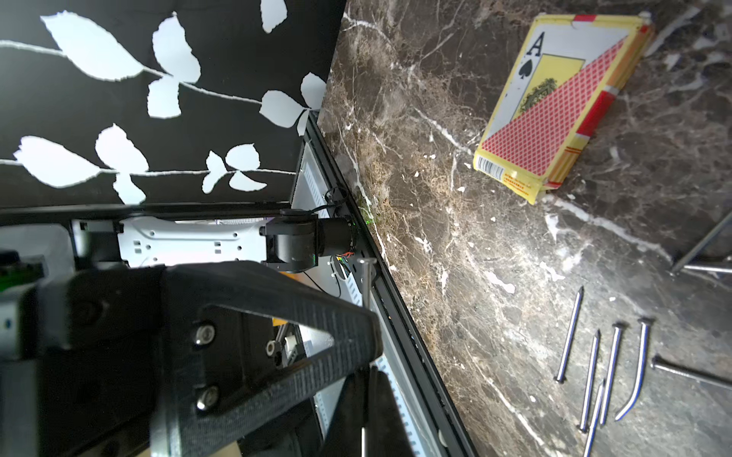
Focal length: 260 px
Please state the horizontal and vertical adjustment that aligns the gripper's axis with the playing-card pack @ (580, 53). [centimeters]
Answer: right by 13.7 cm; up by 11.2 cm
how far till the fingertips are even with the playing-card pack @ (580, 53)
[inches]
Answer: ~5.2 in
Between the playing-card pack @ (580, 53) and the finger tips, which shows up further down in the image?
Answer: the finger tips
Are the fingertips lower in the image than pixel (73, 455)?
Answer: no
